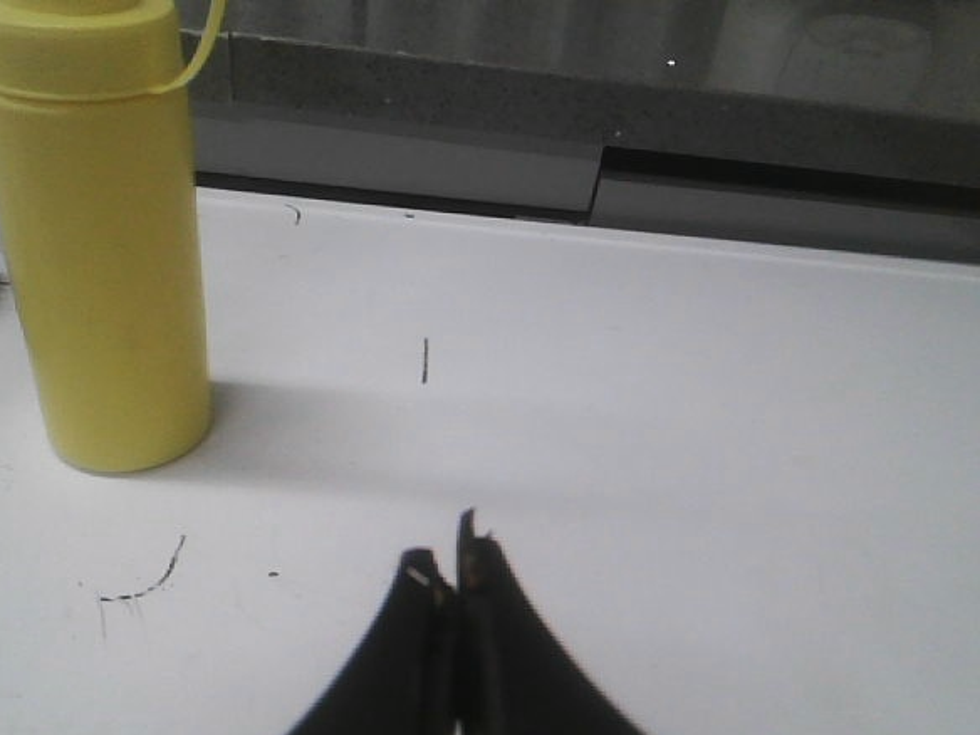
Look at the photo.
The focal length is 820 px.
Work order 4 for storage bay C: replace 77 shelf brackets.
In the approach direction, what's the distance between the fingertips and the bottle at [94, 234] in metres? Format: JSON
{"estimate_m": 0.154}
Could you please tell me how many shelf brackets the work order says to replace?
77 shelf brackets
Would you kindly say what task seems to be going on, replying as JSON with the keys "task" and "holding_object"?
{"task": "unclear; the gripper is over a white surface, possibly about to reach for something", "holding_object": false}
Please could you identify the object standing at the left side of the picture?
It is a yellow bottle with a matching cap and strap.
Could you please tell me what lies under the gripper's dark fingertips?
A white surface with a few dark marks lies under the fingertips.
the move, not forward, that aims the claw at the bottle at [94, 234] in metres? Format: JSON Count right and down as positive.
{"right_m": -0.108, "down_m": -0.025}
